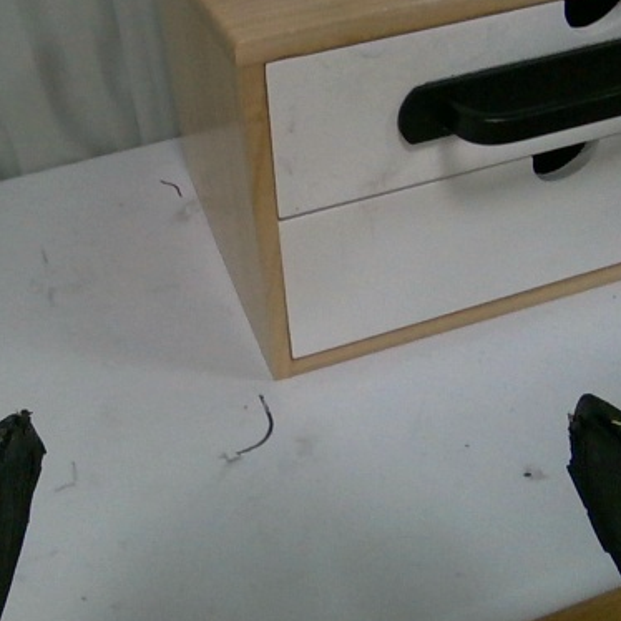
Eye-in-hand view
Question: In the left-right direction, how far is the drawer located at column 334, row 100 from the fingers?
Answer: Right 1.5 inches.

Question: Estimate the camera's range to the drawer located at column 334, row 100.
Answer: 11.3 inches.

